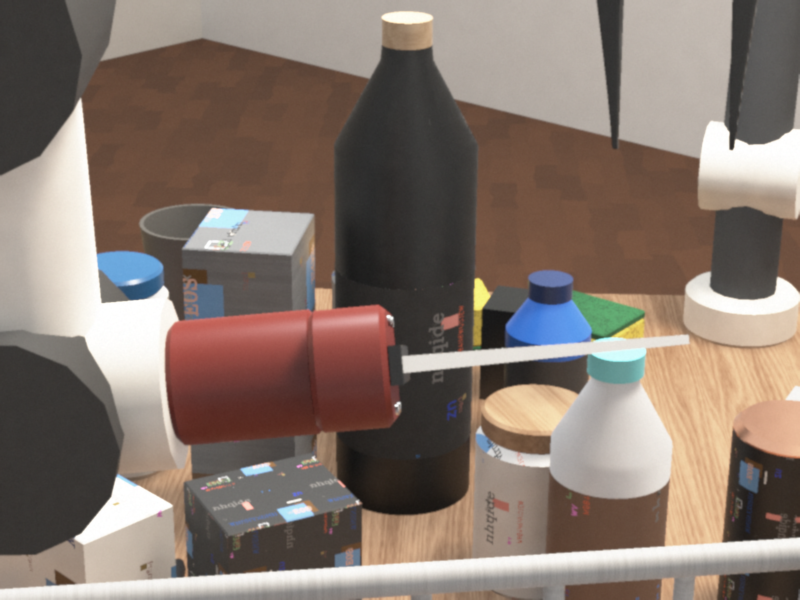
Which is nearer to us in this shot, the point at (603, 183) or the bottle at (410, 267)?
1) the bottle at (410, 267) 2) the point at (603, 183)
1
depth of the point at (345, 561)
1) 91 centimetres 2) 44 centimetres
1
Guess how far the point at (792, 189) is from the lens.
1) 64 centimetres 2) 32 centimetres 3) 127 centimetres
3
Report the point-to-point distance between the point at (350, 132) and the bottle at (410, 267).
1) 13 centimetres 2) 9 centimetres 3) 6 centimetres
2
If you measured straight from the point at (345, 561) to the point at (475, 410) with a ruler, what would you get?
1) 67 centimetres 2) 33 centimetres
2
